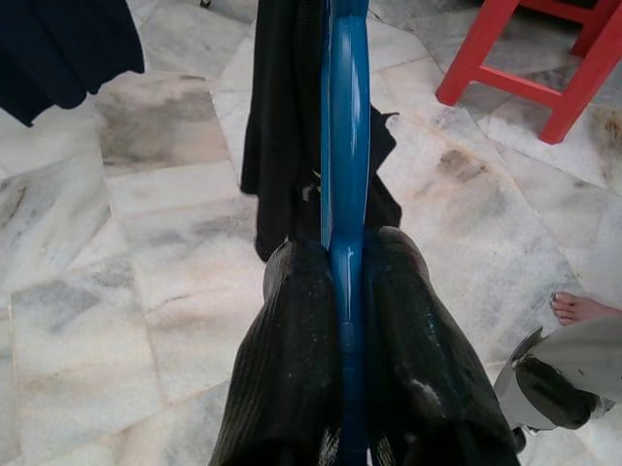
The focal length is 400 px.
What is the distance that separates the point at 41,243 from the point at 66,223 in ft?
0.22

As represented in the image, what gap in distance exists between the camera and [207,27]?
1168 millimetres

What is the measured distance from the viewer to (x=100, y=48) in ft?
2.66

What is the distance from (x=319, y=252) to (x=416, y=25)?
1289 mm

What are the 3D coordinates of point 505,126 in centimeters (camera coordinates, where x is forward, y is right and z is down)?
(103.3, 49.9, -27.8)

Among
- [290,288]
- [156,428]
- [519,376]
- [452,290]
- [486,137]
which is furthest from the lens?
[486,137]

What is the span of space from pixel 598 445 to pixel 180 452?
804 millimetres

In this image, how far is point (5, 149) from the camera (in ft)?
3.26

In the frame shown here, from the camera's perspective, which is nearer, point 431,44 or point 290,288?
point 290,288

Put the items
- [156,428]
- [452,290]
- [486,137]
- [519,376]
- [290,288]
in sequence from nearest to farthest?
[290,288], [519,376], [156,428], [452,290], [486,137]

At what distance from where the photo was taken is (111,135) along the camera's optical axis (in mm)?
1009

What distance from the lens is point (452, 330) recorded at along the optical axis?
2.45 inches

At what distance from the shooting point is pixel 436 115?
1044 mm

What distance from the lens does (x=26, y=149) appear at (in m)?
0.99

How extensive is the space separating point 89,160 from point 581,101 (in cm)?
117.8

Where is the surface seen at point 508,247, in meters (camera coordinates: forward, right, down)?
(0.903, 0.442, 0.033)

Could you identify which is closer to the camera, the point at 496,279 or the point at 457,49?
the point at 496,279

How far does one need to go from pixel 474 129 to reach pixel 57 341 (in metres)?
1.08

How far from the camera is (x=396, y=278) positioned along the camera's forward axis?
0.07 metres

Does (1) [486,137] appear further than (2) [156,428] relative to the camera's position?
Yes

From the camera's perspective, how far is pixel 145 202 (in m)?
0.93

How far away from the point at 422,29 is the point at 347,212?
127.7cm

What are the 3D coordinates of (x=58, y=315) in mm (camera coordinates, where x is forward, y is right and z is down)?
(826, -539, 173)
